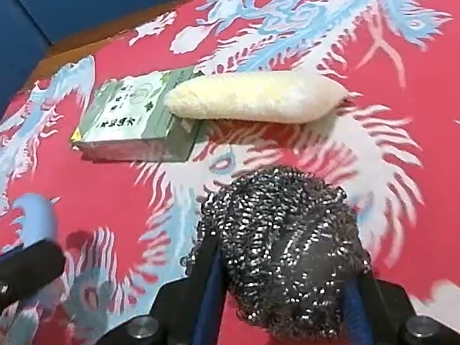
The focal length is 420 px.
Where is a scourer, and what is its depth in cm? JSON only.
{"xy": [283, 249], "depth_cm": 10.0}
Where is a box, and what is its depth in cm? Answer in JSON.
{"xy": [133, 119], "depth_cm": 24.4}
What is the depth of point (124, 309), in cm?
19.2
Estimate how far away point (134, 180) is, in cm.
25.0
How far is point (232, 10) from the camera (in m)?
0.34
